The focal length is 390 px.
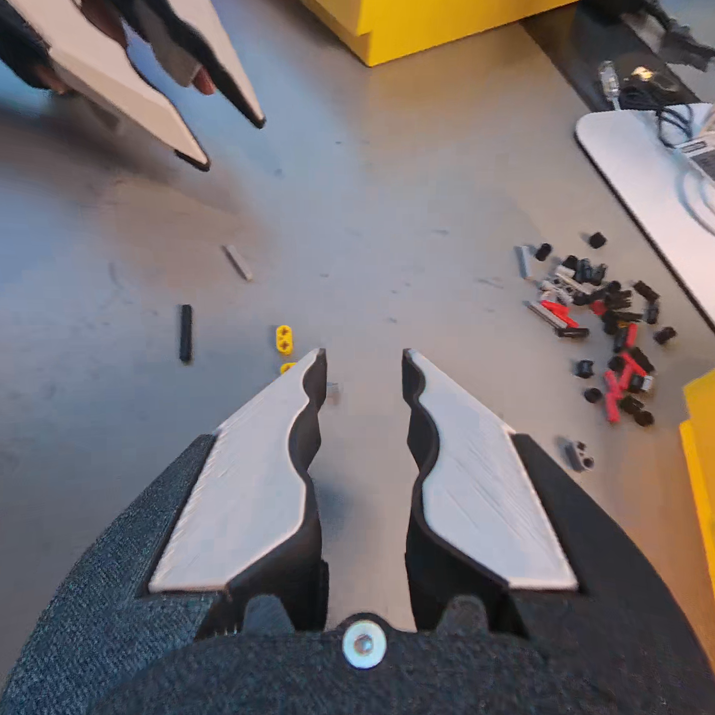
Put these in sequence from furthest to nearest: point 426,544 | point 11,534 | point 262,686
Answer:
point 11,534 → point 426,544 → point 262,686

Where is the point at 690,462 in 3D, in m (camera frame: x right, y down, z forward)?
(0.168, 0.053, 0.186)

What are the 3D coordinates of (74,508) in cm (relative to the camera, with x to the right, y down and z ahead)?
(-11.5, 6.3, 15.8)

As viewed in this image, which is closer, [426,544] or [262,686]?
[262,686]

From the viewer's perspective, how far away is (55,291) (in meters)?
0.206

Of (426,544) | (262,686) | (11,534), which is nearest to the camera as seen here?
(262,686)

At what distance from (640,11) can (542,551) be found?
583 mm

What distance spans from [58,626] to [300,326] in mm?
165

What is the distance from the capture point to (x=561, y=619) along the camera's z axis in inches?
2.12

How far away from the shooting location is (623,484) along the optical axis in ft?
0.599

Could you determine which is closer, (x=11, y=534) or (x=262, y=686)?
(x=262, y=686)

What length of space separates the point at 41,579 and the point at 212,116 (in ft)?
0.919

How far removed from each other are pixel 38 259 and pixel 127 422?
10.8 cm

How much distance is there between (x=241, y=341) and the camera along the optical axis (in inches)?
7.95

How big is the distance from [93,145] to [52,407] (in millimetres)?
172

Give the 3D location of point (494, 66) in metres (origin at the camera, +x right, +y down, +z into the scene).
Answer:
(0.116, -0.239, 0.345)

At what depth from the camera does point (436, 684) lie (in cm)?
4.4

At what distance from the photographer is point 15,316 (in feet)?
0.647

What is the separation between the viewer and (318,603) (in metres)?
0.148

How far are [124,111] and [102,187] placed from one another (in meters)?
0.074

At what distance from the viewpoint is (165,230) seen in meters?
0.231

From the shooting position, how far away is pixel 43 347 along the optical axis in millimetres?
191
